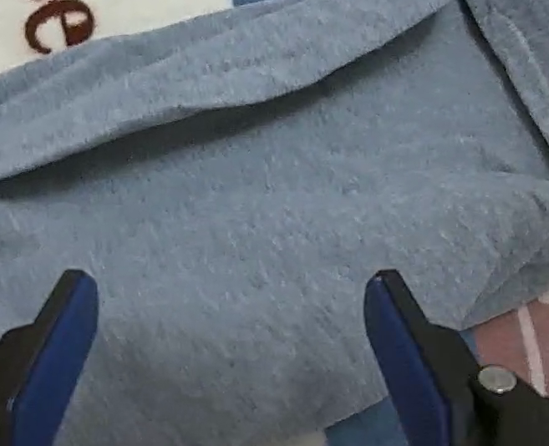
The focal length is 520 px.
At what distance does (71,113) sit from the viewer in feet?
0.695

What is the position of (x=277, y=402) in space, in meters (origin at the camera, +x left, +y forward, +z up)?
(-0.002, 0.183, -0.067)

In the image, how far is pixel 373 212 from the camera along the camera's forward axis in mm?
212

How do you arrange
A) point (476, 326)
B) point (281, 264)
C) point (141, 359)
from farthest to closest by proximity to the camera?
point (476, 326)
point (281, 264)
point (141, 359)

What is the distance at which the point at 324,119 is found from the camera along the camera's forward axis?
23.5 centimetres

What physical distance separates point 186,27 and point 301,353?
0.156 metres

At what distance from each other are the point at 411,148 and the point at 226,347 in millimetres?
129

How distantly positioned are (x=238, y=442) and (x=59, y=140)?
5.66 inches

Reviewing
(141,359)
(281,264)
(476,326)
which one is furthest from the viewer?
(476,326)

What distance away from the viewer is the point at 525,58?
261 millimetres

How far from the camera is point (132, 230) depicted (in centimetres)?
20.8

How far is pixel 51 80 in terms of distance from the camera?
215mm

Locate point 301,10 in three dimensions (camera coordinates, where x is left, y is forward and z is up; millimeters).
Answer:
(-15, 240, 105)

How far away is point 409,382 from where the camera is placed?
0.305 feet

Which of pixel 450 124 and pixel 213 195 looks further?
pixel 450 124

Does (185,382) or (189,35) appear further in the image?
(189,35)

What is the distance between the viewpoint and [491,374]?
8.3 cm

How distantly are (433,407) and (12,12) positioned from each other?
0.263 meters

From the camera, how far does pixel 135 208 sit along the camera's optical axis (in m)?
0.211

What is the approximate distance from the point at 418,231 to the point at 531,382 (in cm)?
10.6

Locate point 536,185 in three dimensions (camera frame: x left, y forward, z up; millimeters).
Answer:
(-128, 226, 14)

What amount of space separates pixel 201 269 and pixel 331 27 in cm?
13.4

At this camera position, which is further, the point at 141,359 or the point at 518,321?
the point at 518,321
